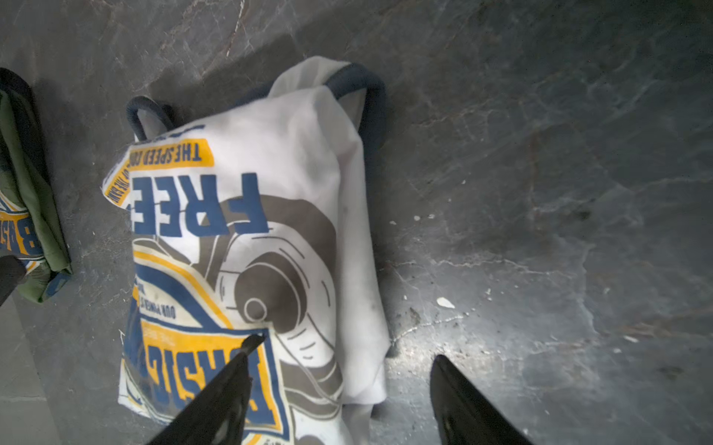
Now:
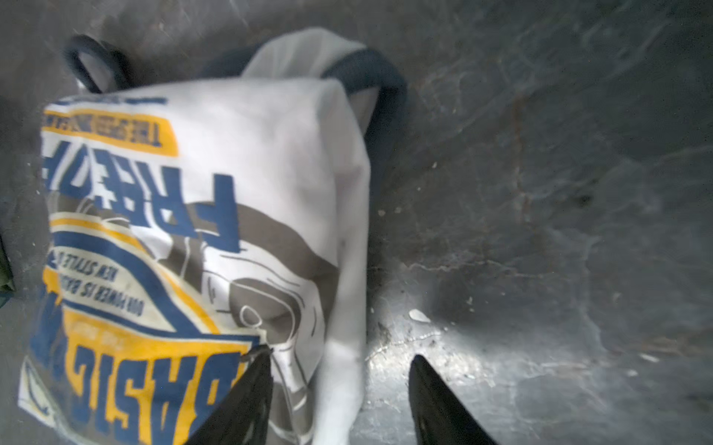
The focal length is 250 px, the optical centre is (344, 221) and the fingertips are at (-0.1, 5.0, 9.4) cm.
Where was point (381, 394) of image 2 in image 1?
[409, 366]
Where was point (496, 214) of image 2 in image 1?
[513, 222]
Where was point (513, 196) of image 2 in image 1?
[528, 209]
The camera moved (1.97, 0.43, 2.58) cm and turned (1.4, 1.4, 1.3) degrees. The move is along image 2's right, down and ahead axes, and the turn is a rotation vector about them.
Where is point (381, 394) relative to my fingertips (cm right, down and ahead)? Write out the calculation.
Match in image 1: (409, 366)
Lens distortion: small
With the camera's turn undone = (409, 366) rotated by (-1.4, -1.4, -1.3) degrees = (407, 372)
Shift in x = 407 − 381 = 26 px
Pixels from centre = 407 − 344 = 63 px
Depth = (focal length × move right − pixels from centre × move ahead) / shift = (250 × 1.97 − 63 × 2.58) / 26 = (492.5 − 162.54) / 26 = 329.96 / 26 = 12.7 cm
Right of the camera ≈ 1.9 cm
Down from the camera ≈ 8.2 cm
From the fingertips = (right, down, depth) − fingertips = (1.9, 8.2, 12.7) − (-0.1, 5.0, 9.4) = (2.0, 3.2, 3.3) cm
Between the fingers? no
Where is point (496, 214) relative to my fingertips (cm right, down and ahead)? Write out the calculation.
Match in image 1: (513, 222)
Lens distortion: small
With the camera's turn undone = (513, 222) rotated by (-1.4, -1.4, -1.3) degrees = (504, 224)
Shift in y = 224 − 214 = 10 px
Pixels from centre = 224 − 221 = 3 px
Depth = (focal length × move down − pixels from centre × move ahead) / shift = (250 × 0.43 − 3 × 2.58) / 10 = (107.5 − 7.74) / 10 = 99.76 / 10 = 10.0 cm
Right of the camera = (x − centre x) × depth / focal length = (496 − 344) × 10.0 / 250 = 6.1 cm
Down from the camera = (y − centre y) × depth / focal length = (214 − 221) × 10.0 / 250 = -0.3 cm
From the fingertips = (right, down, depth) − fingertips = (6.1, -0.3, 10.0) − (-0.1, 5.0, 9.4) = (6.2, -5.3, 0.6) cm
Between the fingers? no
